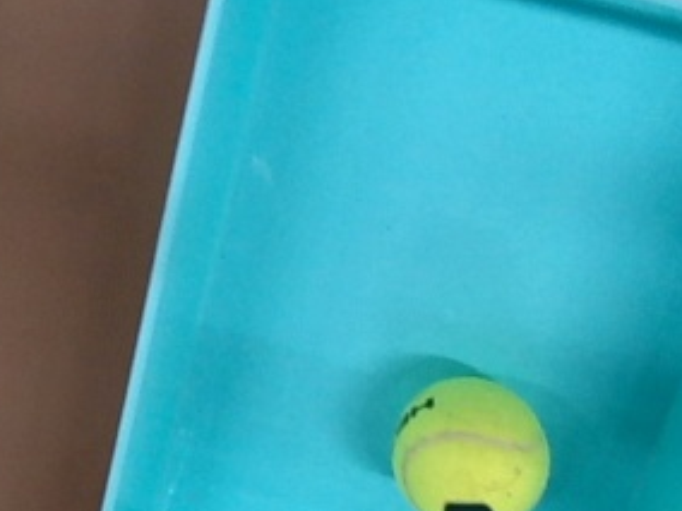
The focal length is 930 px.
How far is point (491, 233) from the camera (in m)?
0.410
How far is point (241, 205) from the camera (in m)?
0.420
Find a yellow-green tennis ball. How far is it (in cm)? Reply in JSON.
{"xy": [469, 445], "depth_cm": 37.9}
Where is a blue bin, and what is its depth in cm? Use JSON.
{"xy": [651, 207], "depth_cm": 39.5}
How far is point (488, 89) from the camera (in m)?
0.391
